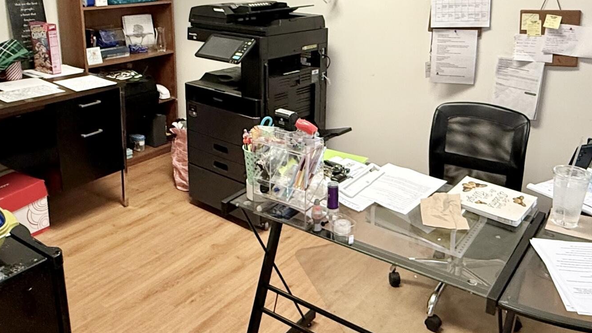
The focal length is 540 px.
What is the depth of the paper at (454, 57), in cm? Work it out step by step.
Opposite edges: (454, 29), (454, 83)
Actual span ≈ 27.8 cm
Apparent span = 83 - 29 = 54 px
Distance = focal length * actual span / apparent span = 540 * 27.8 / 54 = 278.0 cm
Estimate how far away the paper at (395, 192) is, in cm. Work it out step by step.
Opposite edges: (345, 205), (445, 181)
Actual span ≈ 31.2 cm
Apparent span = sqrt((445 - 345)^2 + (205 - 181)^2) = 103 px
Distance = focal length * actual span / apparent span = 540 * 31.2 / 103 = 163.6 cm
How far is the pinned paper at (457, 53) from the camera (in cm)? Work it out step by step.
Opposite edges: (454, 29), (454, 83)
Actual span ≈ 27.7 cm
Apparent span = 83 - 29 = 54 px
Distance = focal length * actual span / apparent span = 540 * 27.7 / 54 = 277.0 cm
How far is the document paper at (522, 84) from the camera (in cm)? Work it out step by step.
Opposite edges: (539, 61), (528, 119)
Actual span ≈ 27.8 cm
Apparent span = sqrt((539 - 528)^2 + (119 - 61)^2) = 59 px
Distance = focal length * actual span / apparent span = 540 * 27.8 / 59 = 254.4 cm
